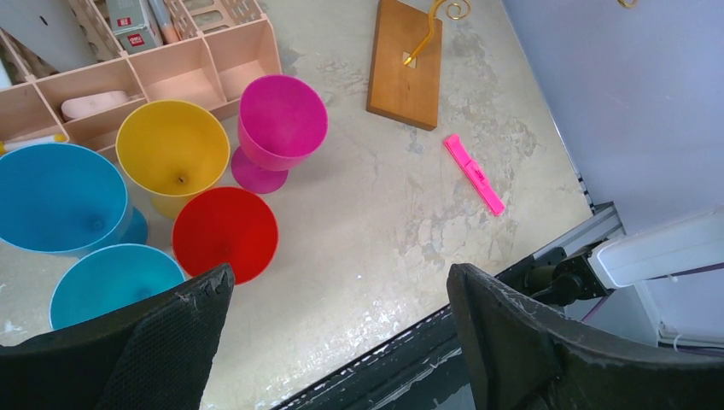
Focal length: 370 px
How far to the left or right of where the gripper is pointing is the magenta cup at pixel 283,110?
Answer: Left: 8 cm.
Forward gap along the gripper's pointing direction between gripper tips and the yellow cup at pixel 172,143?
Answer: 20 cm.
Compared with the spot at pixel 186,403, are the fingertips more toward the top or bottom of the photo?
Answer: Top.
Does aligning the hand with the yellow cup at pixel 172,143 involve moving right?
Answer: No.
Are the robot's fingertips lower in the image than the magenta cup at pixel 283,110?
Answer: Yes.
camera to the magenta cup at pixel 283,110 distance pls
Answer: 39 cm.
